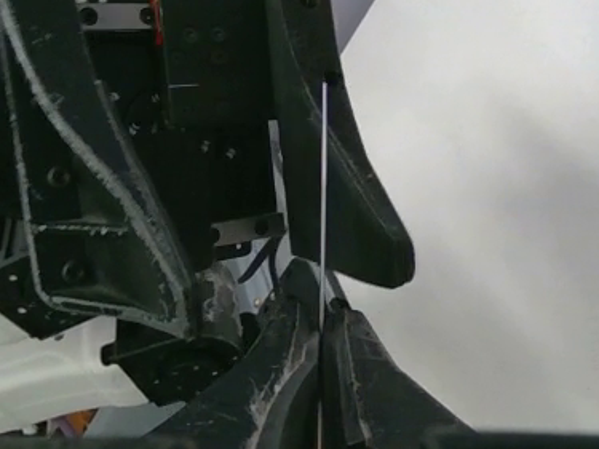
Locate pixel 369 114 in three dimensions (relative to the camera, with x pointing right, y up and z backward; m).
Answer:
(0.058, 0.089, -0.558)

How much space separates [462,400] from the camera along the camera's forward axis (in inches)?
14.92

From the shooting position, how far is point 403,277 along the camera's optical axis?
0.186 m

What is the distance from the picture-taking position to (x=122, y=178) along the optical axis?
179mm

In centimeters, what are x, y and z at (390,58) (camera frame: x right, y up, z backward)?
(7.4, 13.4, -55.5)

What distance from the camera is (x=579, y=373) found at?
32.1 centimetres

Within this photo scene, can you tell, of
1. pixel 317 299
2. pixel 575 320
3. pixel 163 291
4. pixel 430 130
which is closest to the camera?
pixel 317 299

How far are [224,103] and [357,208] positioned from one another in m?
0.073

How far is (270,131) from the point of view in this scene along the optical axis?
10.29 inches

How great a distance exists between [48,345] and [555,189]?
298 millimetres

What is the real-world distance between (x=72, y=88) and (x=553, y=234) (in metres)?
0.262

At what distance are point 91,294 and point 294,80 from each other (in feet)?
0.305

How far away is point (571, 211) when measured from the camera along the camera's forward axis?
1.162ft

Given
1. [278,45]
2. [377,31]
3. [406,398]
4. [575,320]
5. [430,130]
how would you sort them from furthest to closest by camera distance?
[377,31]
[430,130]
[575,320]
[278,45]
[406,398]

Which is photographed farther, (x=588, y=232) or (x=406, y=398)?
(x=588, y=232)

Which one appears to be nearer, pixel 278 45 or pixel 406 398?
pixel 406 398

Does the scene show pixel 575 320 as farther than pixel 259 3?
Yes

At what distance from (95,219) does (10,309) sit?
0.175 meters

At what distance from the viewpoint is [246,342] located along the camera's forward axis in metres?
0.427

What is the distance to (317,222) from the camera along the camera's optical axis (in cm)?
21.9

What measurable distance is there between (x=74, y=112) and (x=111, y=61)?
0.153 ft

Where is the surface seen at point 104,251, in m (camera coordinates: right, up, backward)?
(-0.057, -0.008, -0.206)

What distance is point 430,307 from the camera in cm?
42.5
